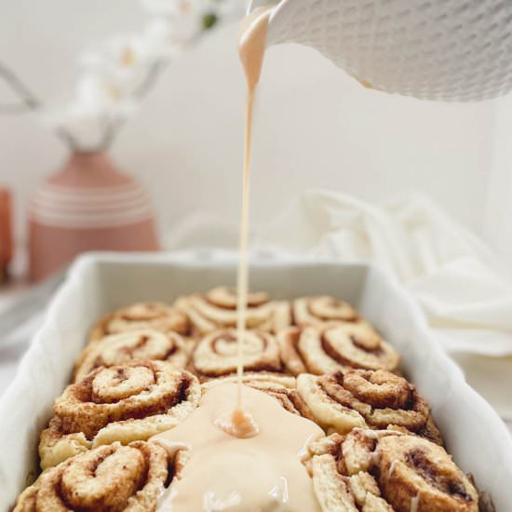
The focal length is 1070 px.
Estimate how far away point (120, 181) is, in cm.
93.7
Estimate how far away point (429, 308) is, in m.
0.768
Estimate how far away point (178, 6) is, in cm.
91.1
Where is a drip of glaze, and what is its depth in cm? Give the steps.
Location: (251, 74)
Opposite edges: (236, 432), (259, 7)
Apparent size = sqrt((259 - 236)^2 + (432 - 7)^2) = 426 px
True size ≈ 22.2 cm
Distance = focal length * true size / apparent size = 1070 * 22.2 / 426 = 55.8 cm
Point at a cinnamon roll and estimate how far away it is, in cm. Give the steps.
Location: (117, 408)
Opposite edges: (41, 437), (195, 378)
Apparent size = sqrt((195 - 41)^2 + (437 - 378)^2) = 165 px
True size ≈ 9.0 cm
Distance = focal length * true size / apparent size = 1070 * 9.0 / 165 = 58.4 cm
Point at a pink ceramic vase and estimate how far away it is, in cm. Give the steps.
Location: (87, 214)
Opposite edges: (29, 236), (145, 192)
Apparent size = sqrt((145 - 29)^2 + (236 - 192)^2) = 124 px
True size ≈ 10.8 cm
Distance = focal length * true size / apparent size = 1070 * 10.8 / 124 = 93.2 cm
